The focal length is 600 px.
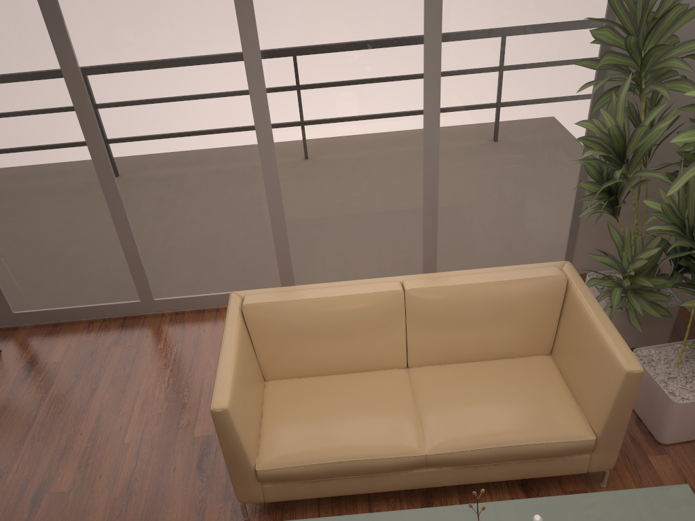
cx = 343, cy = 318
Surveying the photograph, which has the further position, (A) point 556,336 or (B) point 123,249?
(B) point 123,249

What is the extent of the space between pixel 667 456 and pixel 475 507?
140 centimetres

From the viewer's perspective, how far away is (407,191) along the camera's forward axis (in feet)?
12.8

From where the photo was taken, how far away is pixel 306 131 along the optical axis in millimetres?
3639

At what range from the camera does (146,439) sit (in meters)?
3.40

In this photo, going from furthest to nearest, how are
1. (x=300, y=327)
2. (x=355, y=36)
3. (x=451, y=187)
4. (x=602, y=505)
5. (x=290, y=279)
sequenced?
(x=290, y=279), (x=451, y=187), (x=355, y=36), (x=300, y=327), (x=602, y=505)

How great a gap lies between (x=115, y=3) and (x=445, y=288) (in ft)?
7.55

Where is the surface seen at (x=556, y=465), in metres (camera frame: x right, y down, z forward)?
(0.98, 0.68, 2.75)

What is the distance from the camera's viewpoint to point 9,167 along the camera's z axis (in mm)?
3676

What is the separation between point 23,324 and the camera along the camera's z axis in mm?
4391

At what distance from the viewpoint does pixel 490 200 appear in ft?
13.1

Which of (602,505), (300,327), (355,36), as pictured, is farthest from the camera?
(355,36)

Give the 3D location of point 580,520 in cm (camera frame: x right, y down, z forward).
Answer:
(86, 73, 216)

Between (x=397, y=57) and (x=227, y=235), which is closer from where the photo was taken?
(x=397, y=57)

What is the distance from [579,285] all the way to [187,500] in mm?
2229

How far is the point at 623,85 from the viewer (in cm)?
283

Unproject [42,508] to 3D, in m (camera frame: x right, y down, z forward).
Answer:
(-1.54, 0.97, 3.07)

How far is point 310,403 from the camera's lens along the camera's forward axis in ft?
9.64

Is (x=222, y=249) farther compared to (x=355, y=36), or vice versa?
(x=222, y=249)

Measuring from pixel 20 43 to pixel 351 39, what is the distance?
5.92ft

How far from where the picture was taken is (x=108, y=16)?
3.21 meters

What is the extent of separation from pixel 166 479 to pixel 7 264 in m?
2.03

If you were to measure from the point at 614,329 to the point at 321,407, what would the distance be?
54.4 inches
